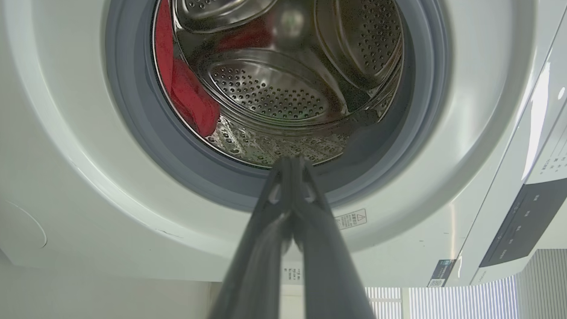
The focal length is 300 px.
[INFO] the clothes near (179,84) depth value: 18.7in
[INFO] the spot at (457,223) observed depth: 14.6in
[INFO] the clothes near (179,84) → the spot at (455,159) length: 16.1in
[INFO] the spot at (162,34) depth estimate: 16.1in
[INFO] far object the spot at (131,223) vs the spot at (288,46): The spot at (288,46)
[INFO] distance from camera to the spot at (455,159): 13.1in
